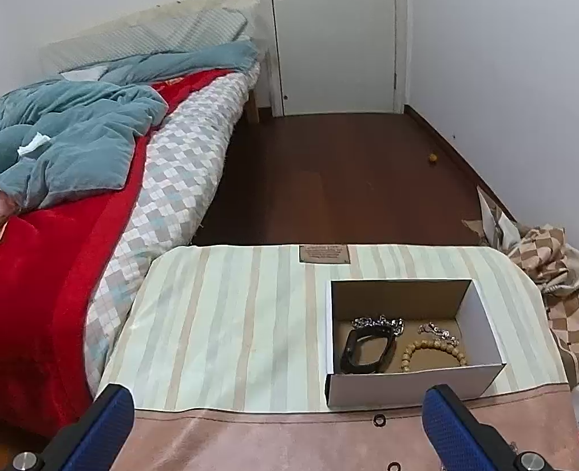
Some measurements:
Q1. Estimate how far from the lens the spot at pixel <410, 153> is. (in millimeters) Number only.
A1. 1846

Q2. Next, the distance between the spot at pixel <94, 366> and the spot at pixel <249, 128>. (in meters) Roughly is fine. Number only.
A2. 2.05

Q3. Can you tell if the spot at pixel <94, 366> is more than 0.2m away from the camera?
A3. yes

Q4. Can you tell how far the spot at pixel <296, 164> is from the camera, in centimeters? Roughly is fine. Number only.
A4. 177

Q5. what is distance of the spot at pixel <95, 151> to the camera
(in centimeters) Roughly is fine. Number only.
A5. 66

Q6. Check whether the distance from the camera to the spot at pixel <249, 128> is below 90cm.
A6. no

